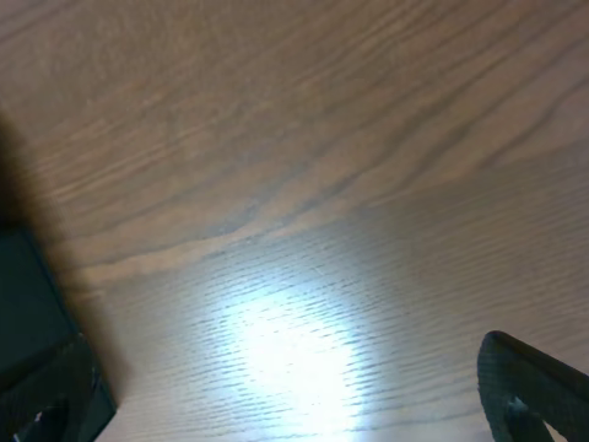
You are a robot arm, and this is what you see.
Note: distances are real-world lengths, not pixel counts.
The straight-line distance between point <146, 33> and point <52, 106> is 9 centimetres.
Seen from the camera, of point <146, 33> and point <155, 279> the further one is point <155, 279>.
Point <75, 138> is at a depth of 28 centimetres.
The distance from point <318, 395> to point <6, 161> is 30 centimetres.
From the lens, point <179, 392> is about 32 centimetres away.
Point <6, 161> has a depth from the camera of 30 centimetres.
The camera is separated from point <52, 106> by 28 centimetres.
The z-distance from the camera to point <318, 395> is 30 centimetres.
